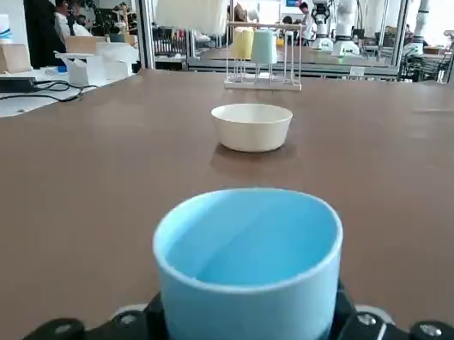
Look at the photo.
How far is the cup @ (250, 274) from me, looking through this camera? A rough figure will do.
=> 16 cm
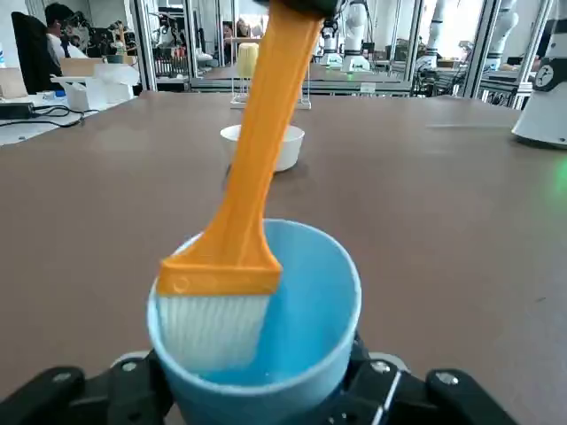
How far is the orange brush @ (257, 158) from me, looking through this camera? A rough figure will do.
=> 10 cm
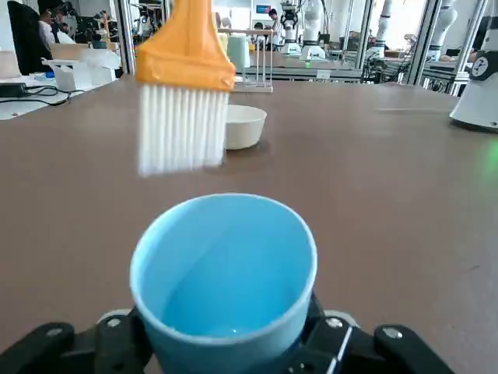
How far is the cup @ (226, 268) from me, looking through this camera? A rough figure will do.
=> 15 cm
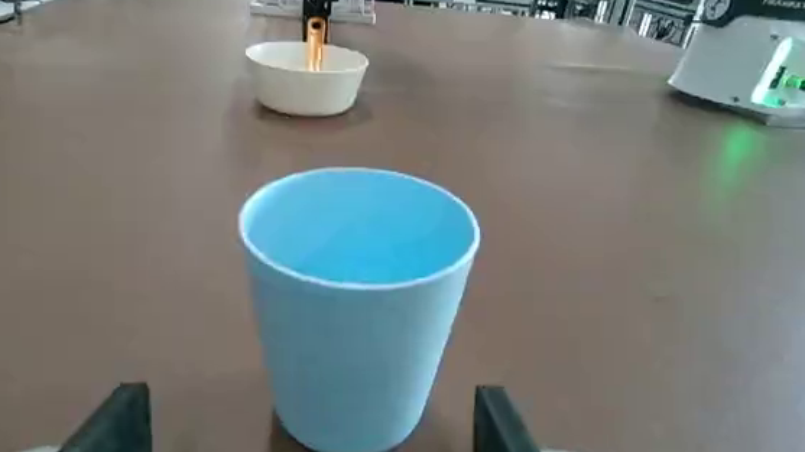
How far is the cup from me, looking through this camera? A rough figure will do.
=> 16 cm
